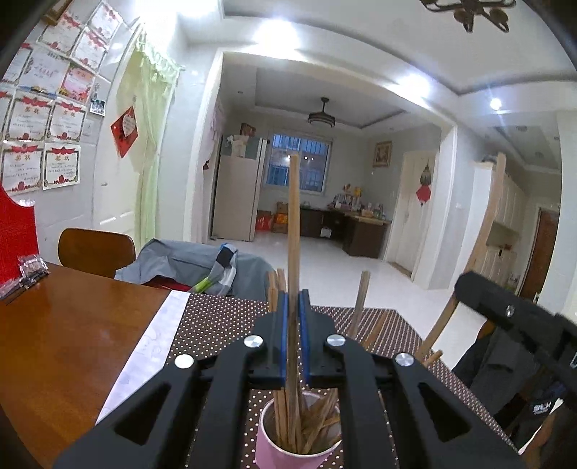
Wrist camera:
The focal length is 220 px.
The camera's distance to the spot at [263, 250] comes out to 3.2 m.
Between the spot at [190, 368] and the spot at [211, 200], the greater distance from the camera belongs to the spot at [211, 200].
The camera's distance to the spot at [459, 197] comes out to 2.2 m.
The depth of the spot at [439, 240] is 2.4 m.
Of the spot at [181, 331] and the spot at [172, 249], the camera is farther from the spot at [172, 249].
